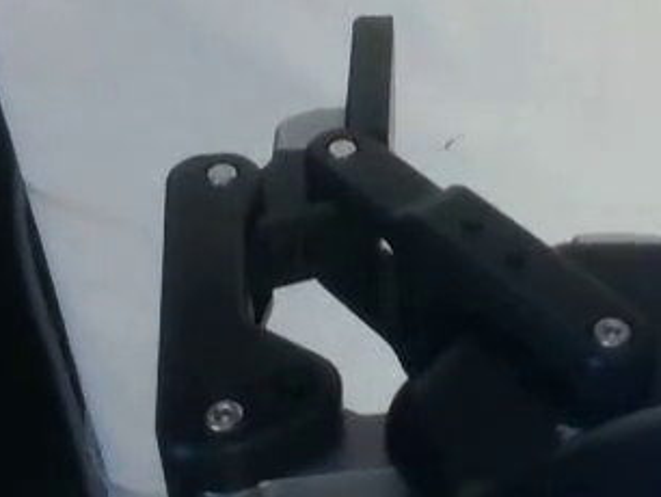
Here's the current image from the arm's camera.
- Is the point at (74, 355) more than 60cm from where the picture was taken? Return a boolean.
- true
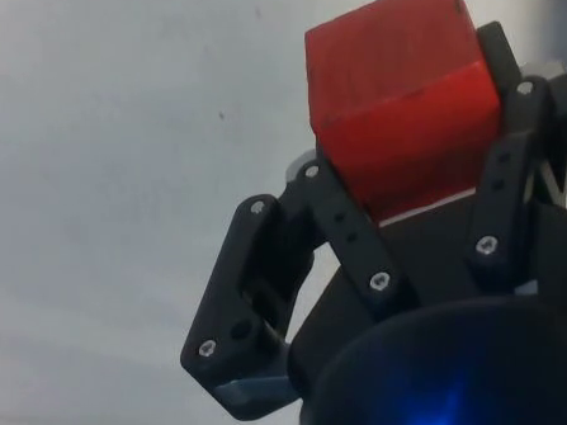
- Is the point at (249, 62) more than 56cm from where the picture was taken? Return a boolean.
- false
